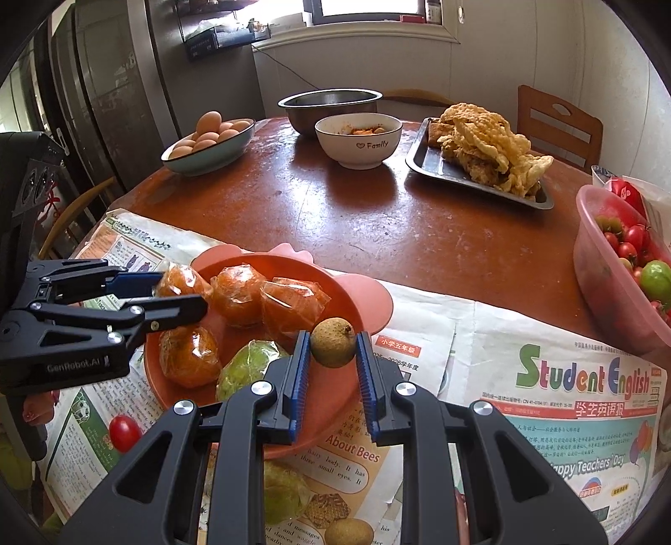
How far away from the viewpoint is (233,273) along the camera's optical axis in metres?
0.16

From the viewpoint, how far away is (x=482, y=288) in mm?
183

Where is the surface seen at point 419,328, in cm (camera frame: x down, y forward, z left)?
(3.5, 16.5, -5.9)

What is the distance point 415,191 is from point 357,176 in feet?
0.25

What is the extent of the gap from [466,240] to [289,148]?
326 mm

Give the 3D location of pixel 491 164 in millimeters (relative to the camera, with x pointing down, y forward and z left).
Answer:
(-143, 261, -203)

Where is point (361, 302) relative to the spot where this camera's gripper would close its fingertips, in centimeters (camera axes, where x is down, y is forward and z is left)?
(-2.1, 2.6, -1.6)

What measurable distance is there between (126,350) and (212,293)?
8.0 centimetres

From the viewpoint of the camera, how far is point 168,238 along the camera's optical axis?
0.26 meters

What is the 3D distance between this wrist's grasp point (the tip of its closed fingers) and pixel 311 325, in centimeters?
2.1

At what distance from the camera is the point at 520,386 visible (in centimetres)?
12.4

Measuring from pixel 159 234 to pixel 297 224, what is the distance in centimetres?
18.1

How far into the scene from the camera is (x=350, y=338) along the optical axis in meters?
0.12

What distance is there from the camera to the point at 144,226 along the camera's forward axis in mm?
285

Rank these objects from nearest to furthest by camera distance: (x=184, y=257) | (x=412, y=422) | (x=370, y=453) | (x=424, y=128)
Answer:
(x=412, y=422) < (x=370, y=453) < (x=184, y=257) < (x=424, y=128)

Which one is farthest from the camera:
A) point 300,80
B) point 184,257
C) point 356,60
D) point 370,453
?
point 300,80

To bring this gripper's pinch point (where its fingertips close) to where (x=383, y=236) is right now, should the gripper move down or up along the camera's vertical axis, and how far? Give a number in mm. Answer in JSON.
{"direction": "up", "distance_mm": 74}

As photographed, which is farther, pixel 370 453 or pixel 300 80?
pixel 300 80

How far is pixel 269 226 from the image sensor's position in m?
0.26

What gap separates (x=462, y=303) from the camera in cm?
17.2

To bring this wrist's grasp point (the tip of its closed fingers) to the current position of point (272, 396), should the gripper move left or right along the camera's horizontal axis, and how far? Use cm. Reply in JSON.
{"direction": "left", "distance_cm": 2.0}

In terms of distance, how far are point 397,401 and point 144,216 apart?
1.380 ft

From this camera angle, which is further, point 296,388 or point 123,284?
point 123,284

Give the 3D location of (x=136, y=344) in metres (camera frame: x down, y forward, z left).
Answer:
(0.032, 0.092, 0.093)

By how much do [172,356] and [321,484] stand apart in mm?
115

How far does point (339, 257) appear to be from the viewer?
0.718 ft

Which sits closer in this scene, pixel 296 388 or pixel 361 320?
pixel 296 388
